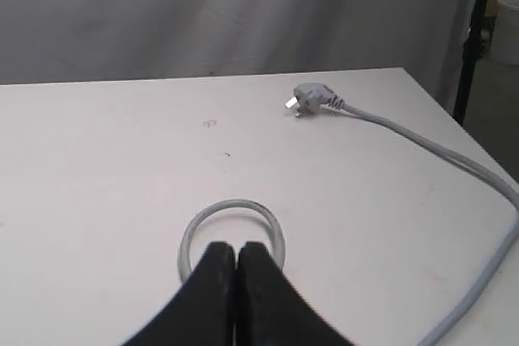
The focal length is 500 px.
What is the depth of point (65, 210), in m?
0.442
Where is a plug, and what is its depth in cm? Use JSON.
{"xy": [313, 97], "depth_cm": 57.5}
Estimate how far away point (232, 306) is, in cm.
9.8
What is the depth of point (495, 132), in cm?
214.4
